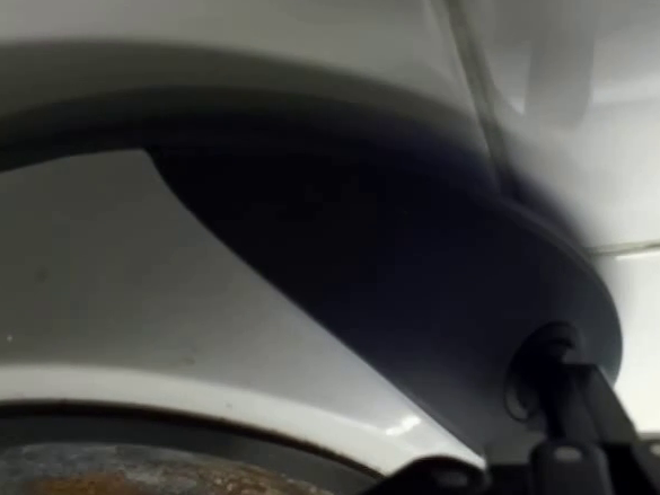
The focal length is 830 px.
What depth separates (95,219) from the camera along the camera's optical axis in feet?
0.541

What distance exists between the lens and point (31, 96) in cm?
18.0

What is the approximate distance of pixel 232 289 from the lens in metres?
0.160

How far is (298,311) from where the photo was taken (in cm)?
16.1

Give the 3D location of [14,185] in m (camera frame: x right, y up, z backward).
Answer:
(-0.061, 0.012, -0.171)

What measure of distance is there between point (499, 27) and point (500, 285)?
0.170 feet

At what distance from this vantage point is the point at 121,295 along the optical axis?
0.532 feet

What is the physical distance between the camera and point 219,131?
169 millimetres

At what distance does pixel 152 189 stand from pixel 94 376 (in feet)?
0.123

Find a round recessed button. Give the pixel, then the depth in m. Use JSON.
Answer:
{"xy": [527, 377], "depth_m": 0.159}

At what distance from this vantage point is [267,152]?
162mm

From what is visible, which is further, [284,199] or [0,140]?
[0,140]

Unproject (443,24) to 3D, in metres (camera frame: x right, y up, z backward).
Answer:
(0.020, 0.039, -0.149)

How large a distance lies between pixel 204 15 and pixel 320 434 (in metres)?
0.083

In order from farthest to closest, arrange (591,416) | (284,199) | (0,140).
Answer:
1. (0,140)
2. (284,199)
3. (591,416)

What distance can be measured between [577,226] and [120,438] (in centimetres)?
11.1

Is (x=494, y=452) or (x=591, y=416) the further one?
(x=494, y=452)

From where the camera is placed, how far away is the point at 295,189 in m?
0.161
